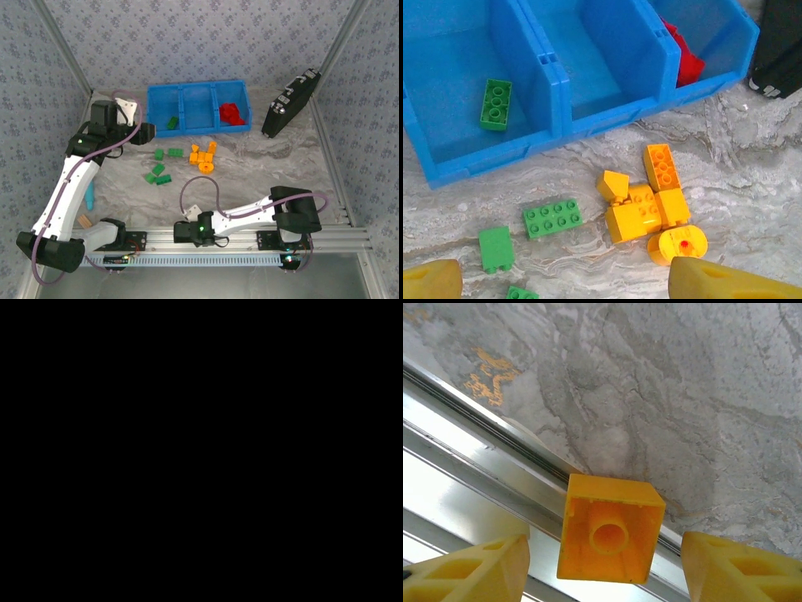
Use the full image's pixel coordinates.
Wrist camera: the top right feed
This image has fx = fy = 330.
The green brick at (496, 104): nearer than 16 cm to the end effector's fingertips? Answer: no
